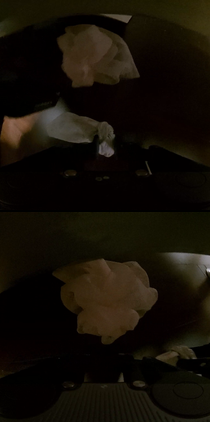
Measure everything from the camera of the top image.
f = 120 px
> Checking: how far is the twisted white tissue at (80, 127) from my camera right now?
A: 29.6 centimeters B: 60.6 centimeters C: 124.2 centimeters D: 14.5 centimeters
D
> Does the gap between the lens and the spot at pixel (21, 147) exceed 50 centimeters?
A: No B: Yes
A
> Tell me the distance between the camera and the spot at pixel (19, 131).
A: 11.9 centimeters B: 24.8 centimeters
B
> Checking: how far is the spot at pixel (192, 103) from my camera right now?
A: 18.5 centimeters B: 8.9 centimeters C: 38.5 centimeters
A
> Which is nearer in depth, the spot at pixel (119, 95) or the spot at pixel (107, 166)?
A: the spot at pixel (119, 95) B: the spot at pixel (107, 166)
B
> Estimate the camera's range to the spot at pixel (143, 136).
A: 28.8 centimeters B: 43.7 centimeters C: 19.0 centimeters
C
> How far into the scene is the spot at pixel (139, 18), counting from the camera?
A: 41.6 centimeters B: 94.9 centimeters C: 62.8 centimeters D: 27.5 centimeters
D
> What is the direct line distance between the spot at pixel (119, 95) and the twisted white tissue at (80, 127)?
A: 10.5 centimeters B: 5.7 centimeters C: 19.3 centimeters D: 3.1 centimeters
A
